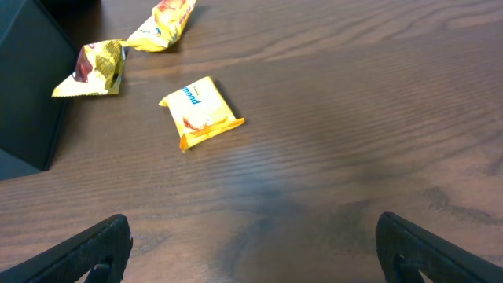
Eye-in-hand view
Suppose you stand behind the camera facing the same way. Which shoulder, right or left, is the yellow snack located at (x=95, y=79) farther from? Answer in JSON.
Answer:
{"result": "right"}
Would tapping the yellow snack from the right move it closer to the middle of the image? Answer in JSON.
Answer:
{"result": "no"}
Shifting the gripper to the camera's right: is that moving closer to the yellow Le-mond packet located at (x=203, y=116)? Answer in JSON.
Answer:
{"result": "no"}
